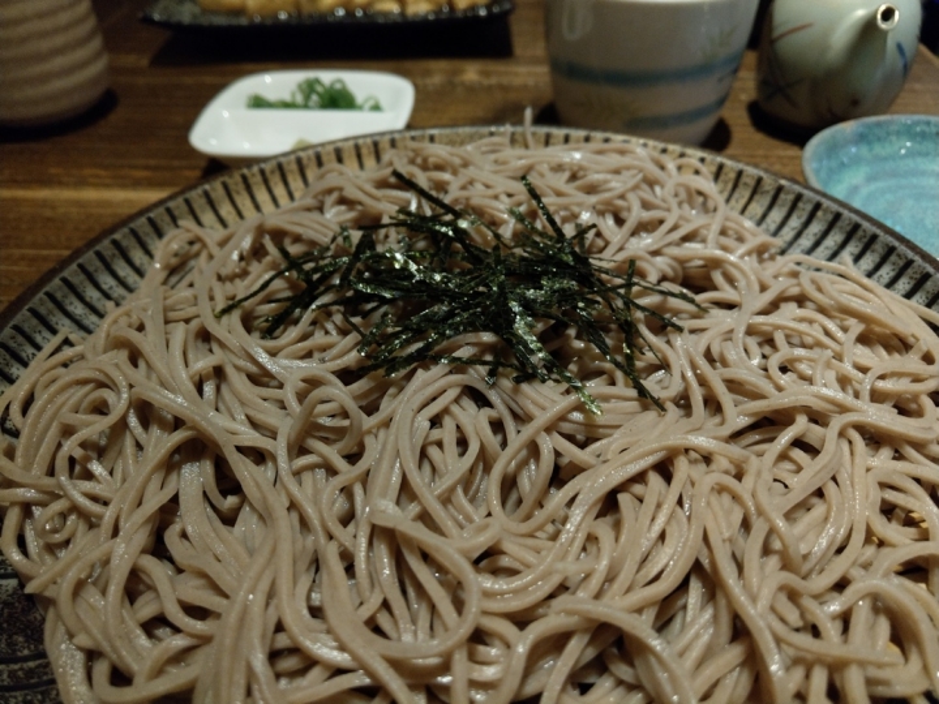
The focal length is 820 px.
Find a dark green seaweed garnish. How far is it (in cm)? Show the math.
Position in the image: (468, 292)
Edges: (230, 304), (691, 300)
Size in the image = sqrt((691 - 230)^2 + (304 - 300)^2) = 461 px
True size ≈ 11.0 cm
Depth = focal length * true size / size in the image = 820 * 11.0 / 461 = 19.6 cm
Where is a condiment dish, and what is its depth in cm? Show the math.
Position in the image: (296, 125)
Edges: (189, 131), (414, 94)
Size in the image = sqrt((414 - 189)^2 + (131 - 94)^2) = 228 px
True size ≈ 8.6 cm
Depth = focal length * true size / size in the image = 820 * 8.6 / 228 = 30.9 cm
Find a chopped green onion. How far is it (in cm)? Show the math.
Position in the image: (317, 98)
Edges: (248, 98), (376, 98)
Size in the image = 376 - 248 = 128 px
True size ≈ 5.2 cm
Depth = focal length * true size / size in the image = 820 * 5.2 / 128 = 33.3 cm
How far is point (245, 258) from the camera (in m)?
0.214
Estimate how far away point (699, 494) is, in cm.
16.7
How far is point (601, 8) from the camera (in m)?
0.251
